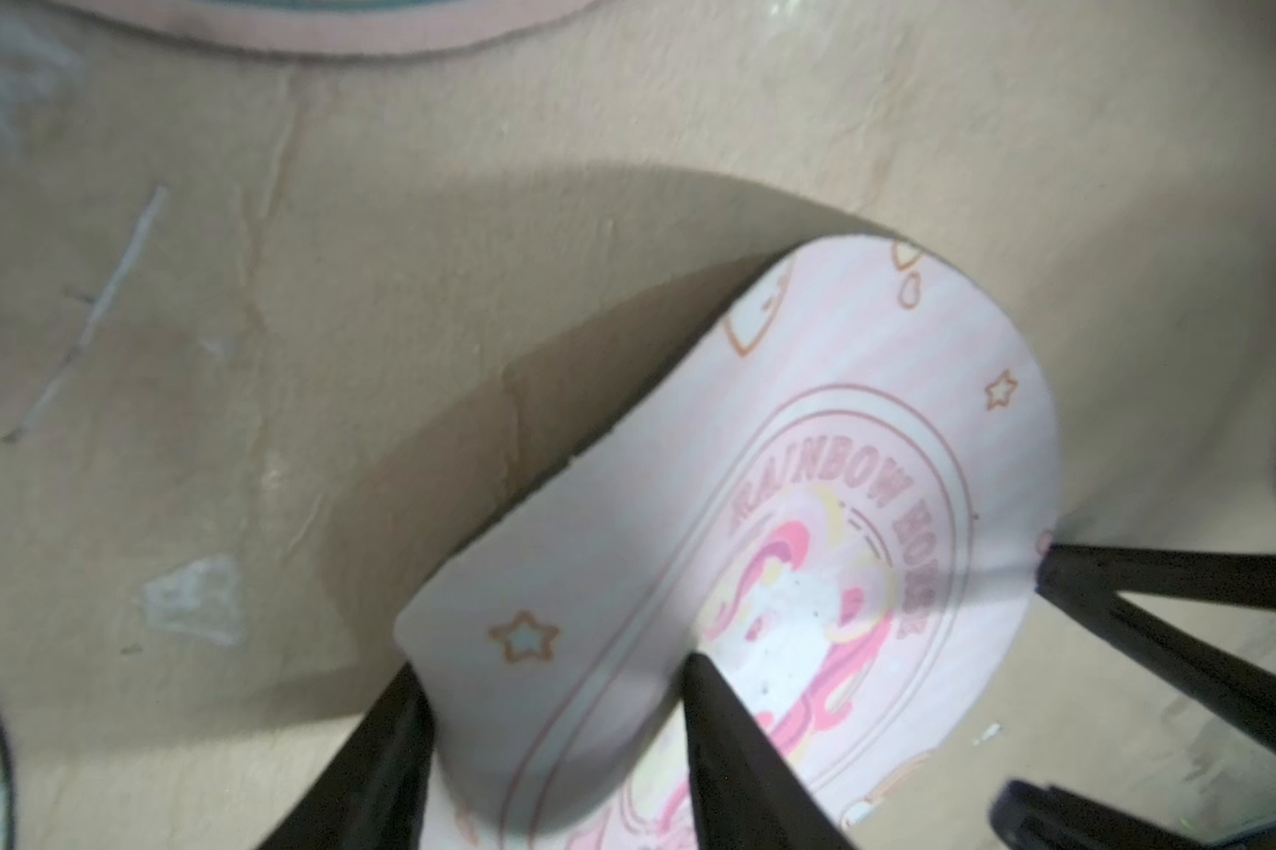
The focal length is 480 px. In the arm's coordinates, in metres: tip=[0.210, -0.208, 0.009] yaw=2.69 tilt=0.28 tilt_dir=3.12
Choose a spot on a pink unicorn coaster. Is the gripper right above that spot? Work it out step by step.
Pink unicorn coaster: at (805, 518)
Where the gripper would land: (580, 683)
Error right in the image ≈ 0.043 m
Error up in the image ≈ 0.030 m
Image right, in the arm's axes = (cos(yaw), sin(yaw)) = (cos(2.69), sin(2.69)) = (-0.900, 0.436)
Image up, in the arm's axes = (-sin(yaw), cos(yaw)) = (-0.436, -0.900)
Move = error right * image right + error up * image up = 0.043 * (-0.900, 0.436) + 0.030 * (-0.436, -0.900) = (-0.052, -0.008) m
Goal = tip + move = (0.210, -0.208) + (-0.052, -0.008) = (0.158, -0.216) m
Length of the move = sqrt((-0.052)^2 + (-0.008)^2) = 0.053 m
Lined up (within 0.02 m)? 0.053 >= 0.02, so no
